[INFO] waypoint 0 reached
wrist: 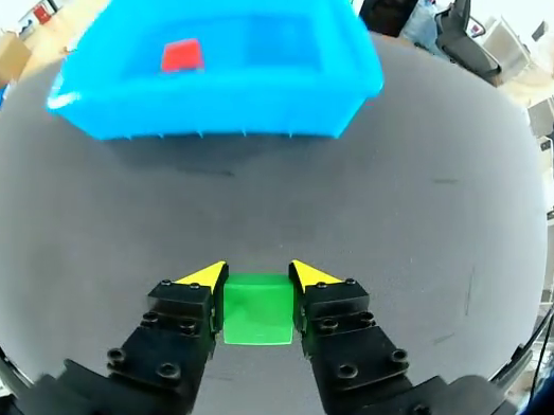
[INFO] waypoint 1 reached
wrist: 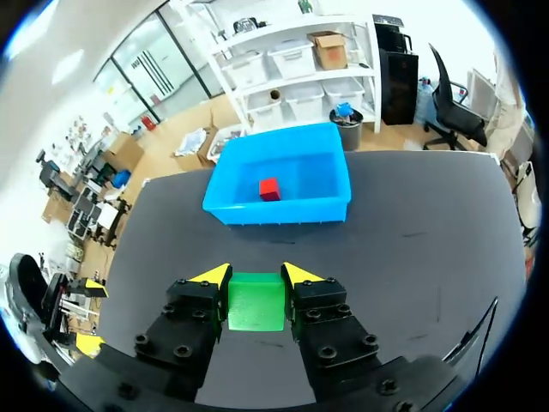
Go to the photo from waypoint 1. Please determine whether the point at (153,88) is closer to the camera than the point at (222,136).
No.
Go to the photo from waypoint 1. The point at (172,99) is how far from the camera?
Looks like 2.911 meters.
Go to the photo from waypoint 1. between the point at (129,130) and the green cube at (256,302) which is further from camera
The more distant is the point at (129,130).
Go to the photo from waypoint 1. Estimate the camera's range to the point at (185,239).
It's roughly 0.350 meters from the lens.
